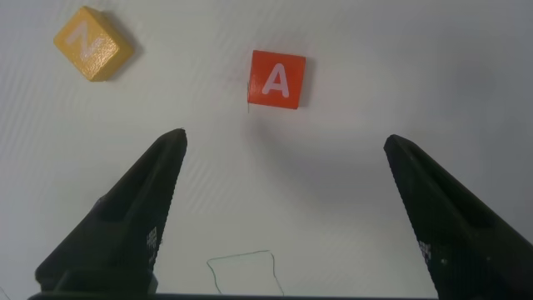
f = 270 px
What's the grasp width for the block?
0.030 m
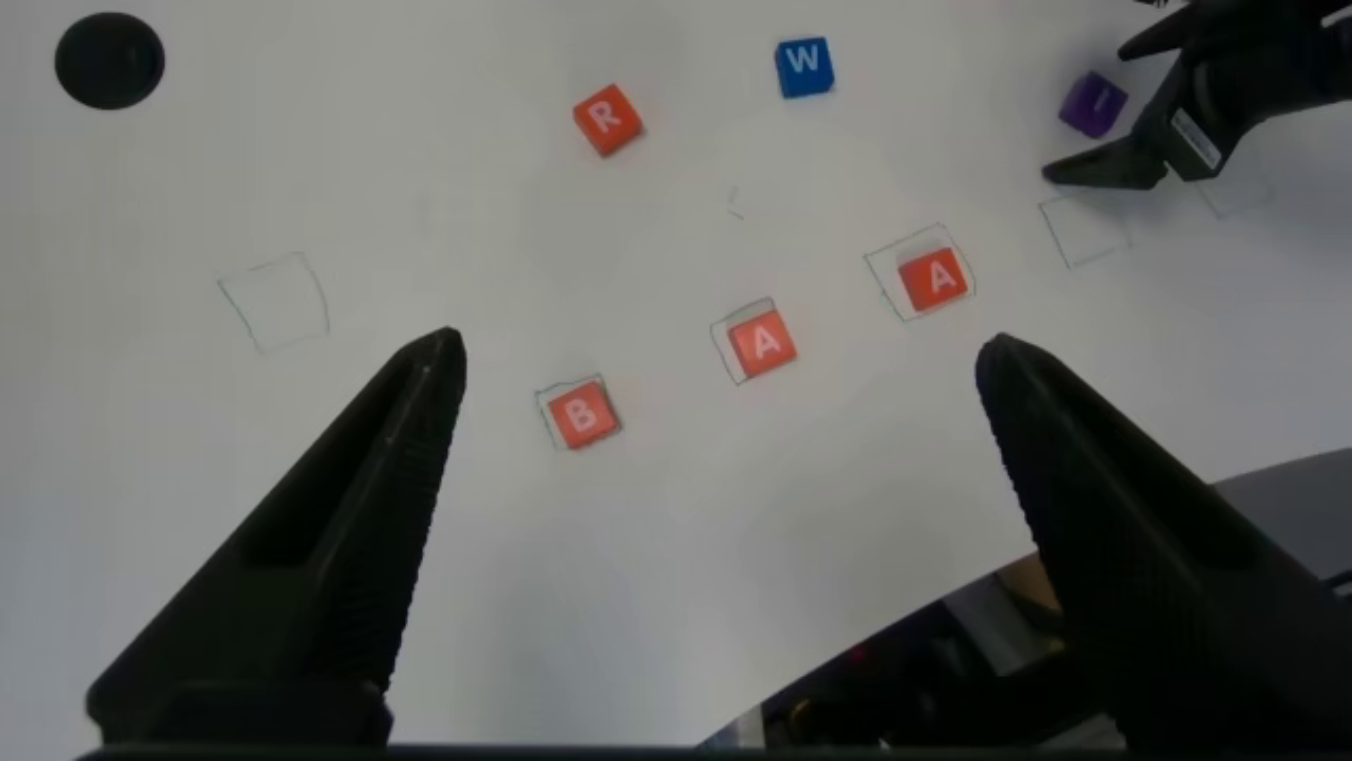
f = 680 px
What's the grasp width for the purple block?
0.033 m
